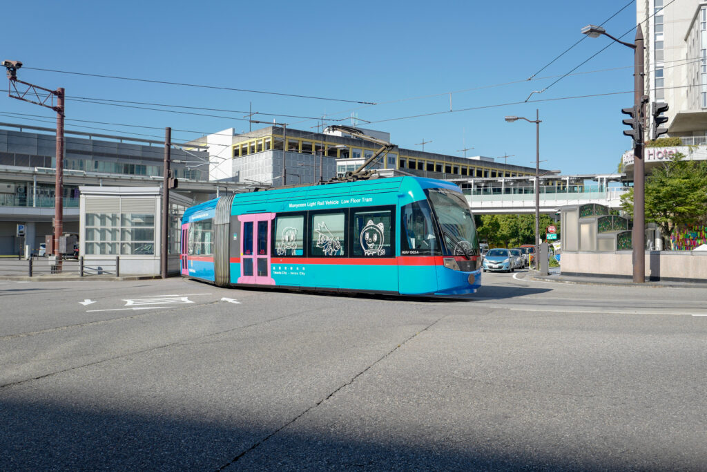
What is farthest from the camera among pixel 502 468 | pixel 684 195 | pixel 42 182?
pixel 42 182

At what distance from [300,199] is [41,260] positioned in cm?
4263

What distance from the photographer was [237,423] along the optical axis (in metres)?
4.58

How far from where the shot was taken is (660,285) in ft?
67.1

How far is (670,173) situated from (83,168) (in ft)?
202

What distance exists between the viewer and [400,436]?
167 inches

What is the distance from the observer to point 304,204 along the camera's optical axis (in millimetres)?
16438

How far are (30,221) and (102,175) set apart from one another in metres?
11.2

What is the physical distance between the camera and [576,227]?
86.6 feet

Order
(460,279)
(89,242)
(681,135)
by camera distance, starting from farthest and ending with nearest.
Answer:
(681,135) > (89,242) > (460,279)

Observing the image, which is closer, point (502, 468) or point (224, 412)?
point (502, 468)

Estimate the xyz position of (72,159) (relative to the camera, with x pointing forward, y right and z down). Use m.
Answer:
(75.81, -35.38, -9.66)

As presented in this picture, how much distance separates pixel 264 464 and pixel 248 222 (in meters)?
14.9

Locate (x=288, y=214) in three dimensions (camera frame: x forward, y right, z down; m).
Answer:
(16.83, -1.83, -0.60)

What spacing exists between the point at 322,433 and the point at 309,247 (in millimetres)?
11848

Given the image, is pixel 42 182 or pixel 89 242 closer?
pixel 89 242

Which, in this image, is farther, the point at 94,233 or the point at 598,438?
the point at 94,233

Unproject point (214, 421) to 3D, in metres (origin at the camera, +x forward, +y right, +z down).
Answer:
(4.64, -1.07, 1.43)

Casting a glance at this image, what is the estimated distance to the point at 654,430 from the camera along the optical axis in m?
4.32

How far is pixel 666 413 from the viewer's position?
4.69 m

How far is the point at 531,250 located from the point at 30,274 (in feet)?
126

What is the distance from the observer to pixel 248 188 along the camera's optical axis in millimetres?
64188

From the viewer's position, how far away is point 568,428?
438 cm
